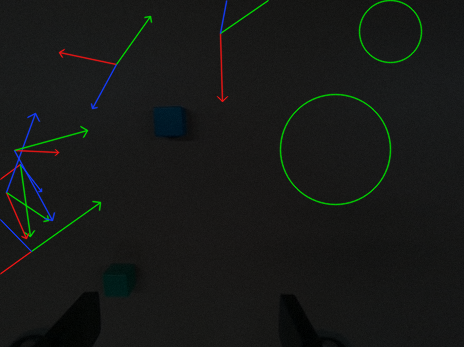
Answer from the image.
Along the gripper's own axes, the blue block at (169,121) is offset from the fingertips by 2.4 inches to the left, 5.3 inches up and 15.1 inches forward.
